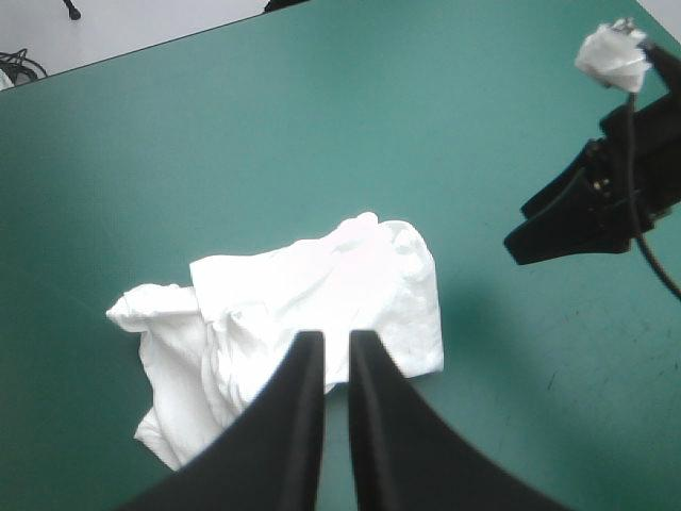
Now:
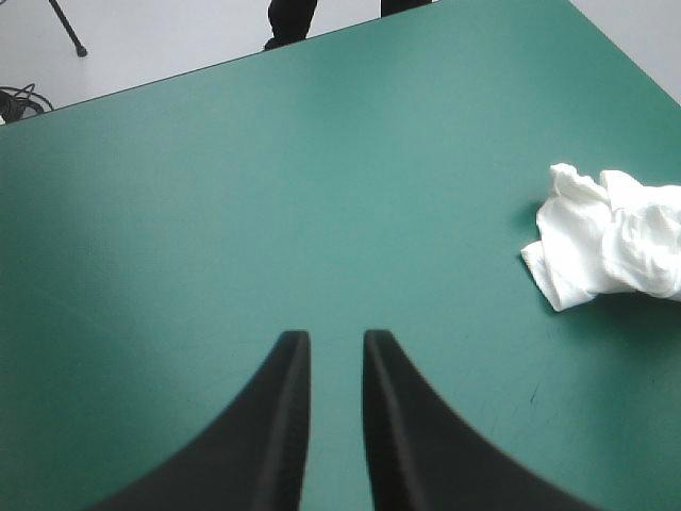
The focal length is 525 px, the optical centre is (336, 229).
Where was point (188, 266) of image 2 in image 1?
[185, 245]
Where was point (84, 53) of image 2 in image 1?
[77, 16]
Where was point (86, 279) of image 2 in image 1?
[78, 259]
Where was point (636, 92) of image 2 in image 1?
hidden
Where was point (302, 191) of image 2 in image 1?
[305, 164]
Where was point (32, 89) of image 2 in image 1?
[24, 55]
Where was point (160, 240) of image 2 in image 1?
[154, 217]
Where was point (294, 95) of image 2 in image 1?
[295, 61]
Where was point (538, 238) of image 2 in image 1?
hidden
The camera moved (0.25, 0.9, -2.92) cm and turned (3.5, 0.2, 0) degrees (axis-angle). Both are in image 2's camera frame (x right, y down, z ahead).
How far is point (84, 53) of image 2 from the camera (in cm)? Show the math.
Same point in image 1: (77, 16)
Lens distortion: small
Corrected for the turn = (77, 16) rotated by (-3.5, -0.2, 0) degrees = (81, 52)
Disparity in x = 81 - 84 = -3 px, too small to triangulate
Estimated depth ≈ 165.7 cm
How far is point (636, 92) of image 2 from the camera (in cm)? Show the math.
Same point in image 1: hidden, so can't triangulate
Estimated depth ≈ 72.3 cm
